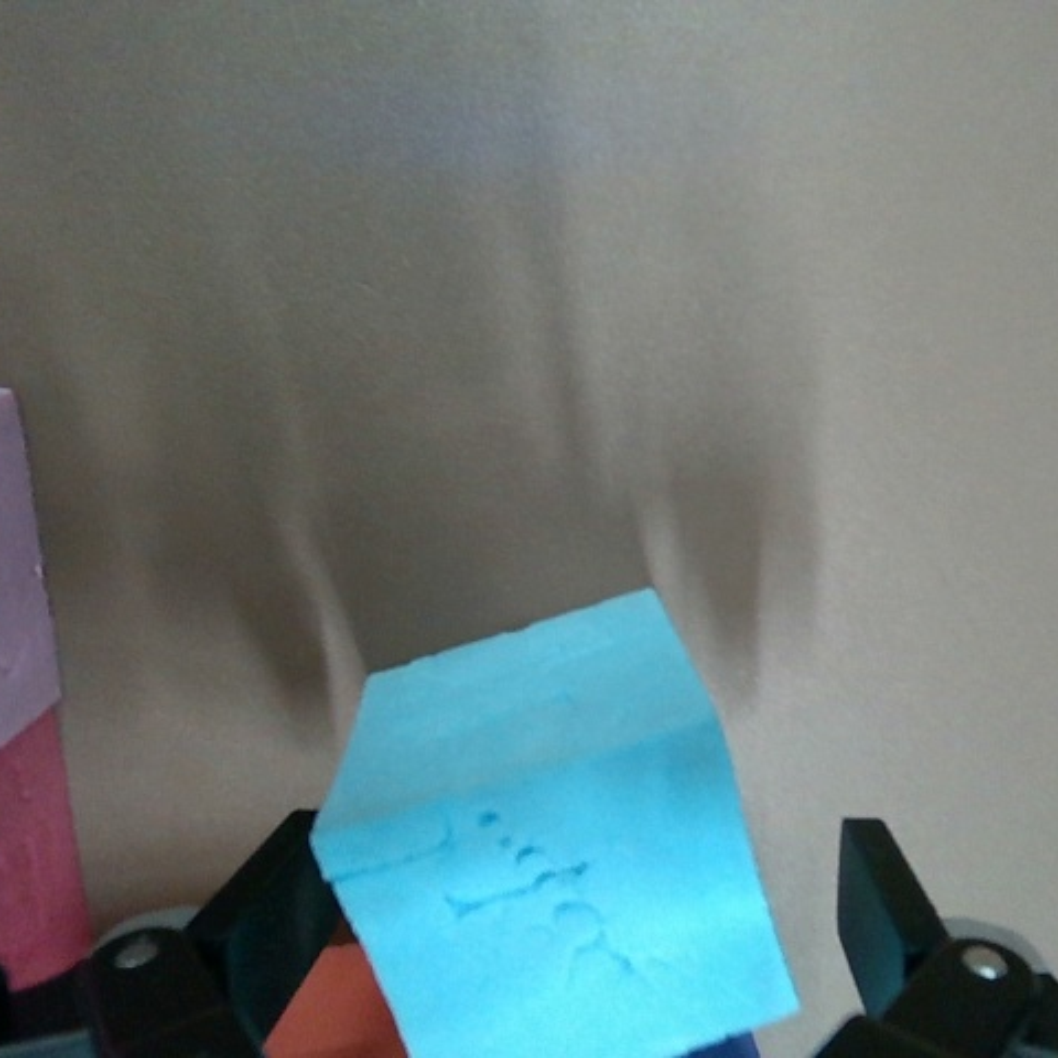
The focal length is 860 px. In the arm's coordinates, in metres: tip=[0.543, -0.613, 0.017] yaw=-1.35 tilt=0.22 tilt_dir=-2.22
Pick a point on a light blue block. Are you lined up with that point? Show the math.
Light blue block: pixel (552, 862)
Where the gripper would land: (590, 861)
Offset right in the picture ~ -0.008 m
Offset up in the picture ~ 0.027 m
Picture right, in the arm's axes = (cos(yaw), sin(yaw)) = (cos(-1.35), sin(-1.35)) = (0.219, -0.976)
Picture up, in the arm's axes = (-sin(yaw), cos(yaw)) = (0.976, 0.219)
Move = offset right * picture right + offset up * picture up = -0.008 * (0.219, -0.976) + 0.027 * (0.976, 0.219) = (0.025, 0.014) m
New position = tip + move = (0.543, -0.613) + (0.025, 0.014) = (0.568, -0.599) m
Distance to move = sqrt(0.025**2 + 0.014**2) = 0.029 m
Lined up (within 0.02 m)? 0.029 >= 0.02, so no
